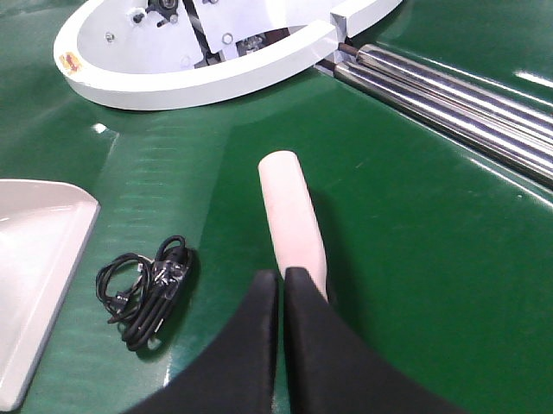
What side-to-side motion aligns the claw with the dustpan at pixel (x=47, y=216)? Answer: 25.0 centimeters to the left to line up with the dustpan at pixel (x=47, y=216).
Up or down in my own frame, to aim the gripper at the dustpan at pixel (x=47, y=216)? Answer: To aim directly at the dustpan at pixel (x=47, y=216), the end effector must shift, in its own frame, down.
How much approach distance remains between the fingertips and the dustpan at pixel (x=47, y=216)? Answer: 33.1 centimeters forward.
